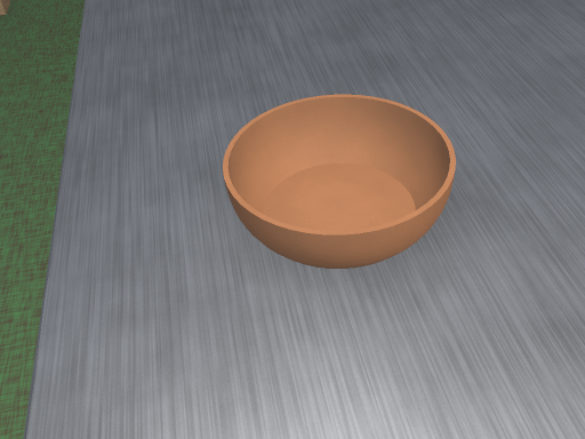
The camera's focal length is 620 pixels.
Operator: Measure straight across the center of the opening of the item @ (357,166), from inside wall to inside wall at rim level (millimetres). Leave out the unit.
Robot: 114
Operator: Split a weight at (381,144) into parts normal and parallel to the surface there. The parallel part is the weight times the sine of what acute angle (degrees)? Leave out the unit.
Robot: 61
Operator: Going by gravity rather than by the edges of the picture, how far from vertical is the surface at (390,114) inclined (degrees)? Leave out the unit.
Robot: 4
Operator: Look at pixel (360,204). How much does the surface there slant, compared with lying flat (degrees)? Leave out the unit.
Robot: 0
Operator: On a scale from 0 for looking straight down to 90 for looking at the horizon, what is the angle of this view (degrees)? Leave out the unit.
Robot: 48
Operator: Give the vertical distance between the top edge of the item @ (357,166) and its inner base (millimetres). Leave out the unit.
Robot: 37
